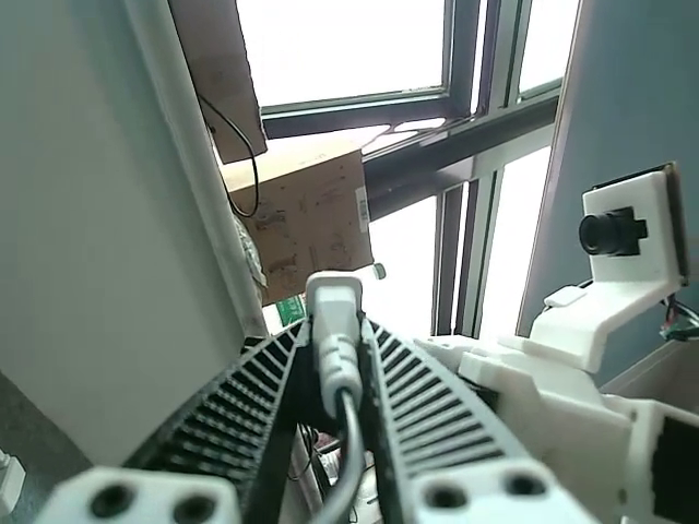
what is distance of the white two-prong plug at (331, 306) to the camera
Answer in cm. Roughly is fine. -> Approx. 12 centimetres.
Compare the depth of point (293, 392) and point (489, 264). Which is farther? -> Point (489, 264).
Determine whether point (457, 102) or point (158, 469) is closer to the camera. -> Point (158, 469).
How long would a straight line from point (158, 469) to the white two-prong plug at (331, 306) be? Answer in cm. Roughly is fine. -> Approx. 5 centimetres.
